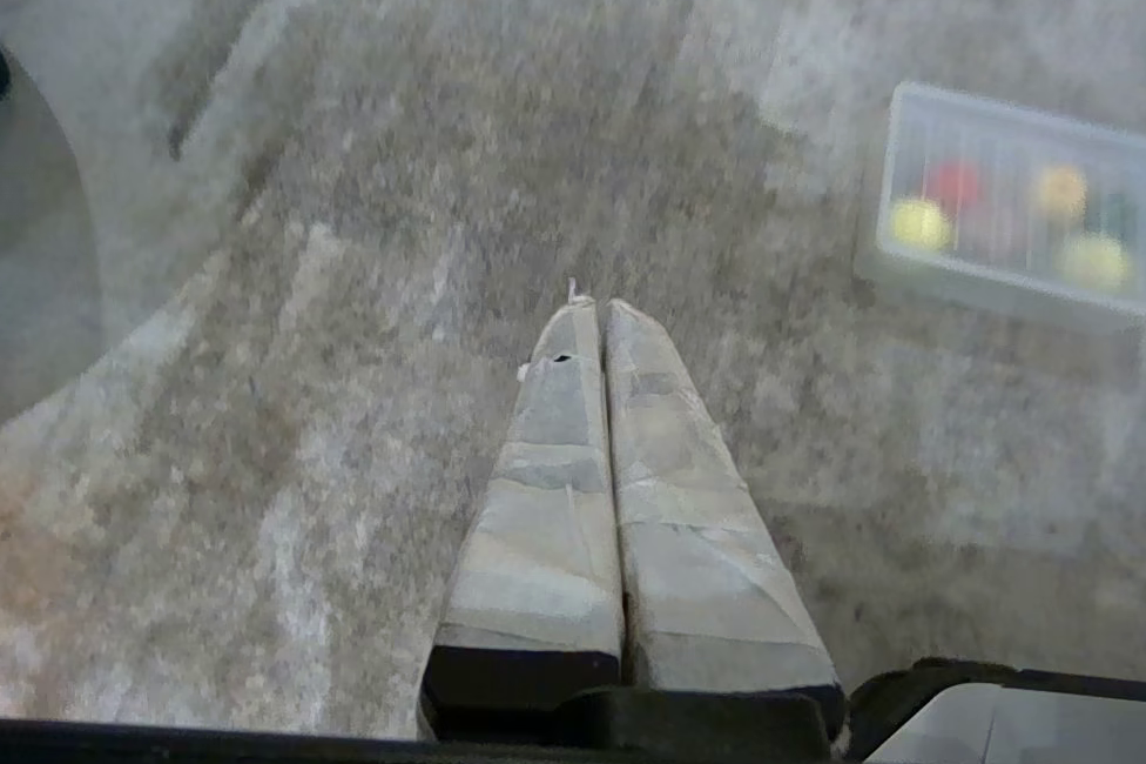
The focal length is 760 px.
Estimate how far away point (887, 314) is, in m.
0.721
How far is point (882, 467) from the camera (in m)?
0.678
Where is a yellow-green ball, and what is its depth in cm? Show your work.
Location: (919, 222)
Endpoints: (890, 220), (953, 228)
Apparent span = sqrt((953 - 890)^2 + (228 - 220)^2) = 64 px
True span ≈ 5.9 cm
Depth = focal length * true span / apparent span = 760 * 5.9 / 64 = 70.1 cm
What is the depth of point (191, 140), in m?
0.752
